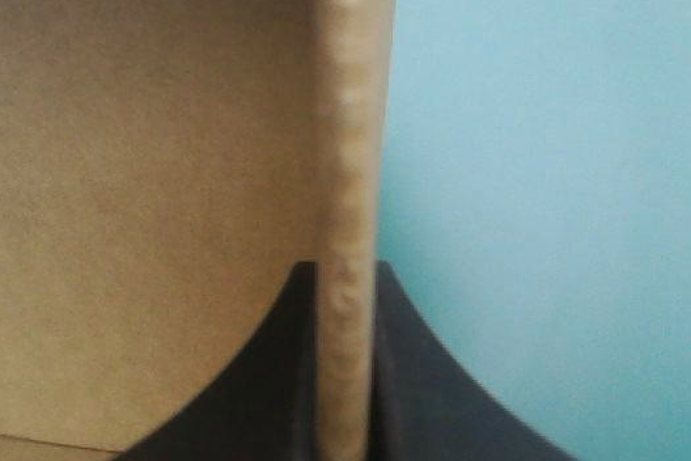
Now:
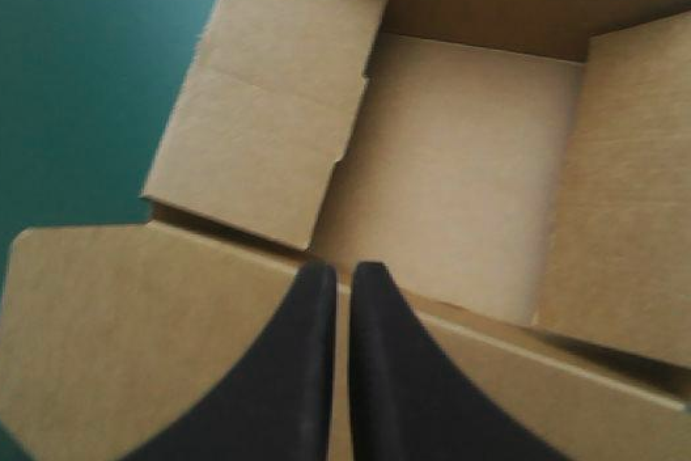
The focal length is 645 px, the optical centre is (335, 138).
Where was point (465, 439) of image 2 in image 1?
on the gripper
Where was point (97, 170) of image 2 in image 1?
hidden
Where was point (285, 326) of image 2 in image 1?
on the gripper
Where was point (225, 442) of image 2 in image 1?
on the gripper
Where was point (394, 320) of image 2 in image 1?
on the gripper
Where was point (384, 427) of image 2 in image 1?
on the gripper
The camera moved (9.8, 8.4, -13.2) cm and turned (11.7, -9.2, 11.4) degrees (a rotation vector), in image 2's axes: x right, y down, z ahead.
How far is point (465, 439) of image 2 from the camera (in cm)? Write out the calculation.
Same point in image 1: it moves with the camera, so can't triangulate
Depth ≈ 6.7 cm
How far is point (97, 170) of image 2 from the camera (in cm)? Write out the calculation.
Same point in image 1: hidden, so can't triangulate
Depth ≈ 51.6 cm
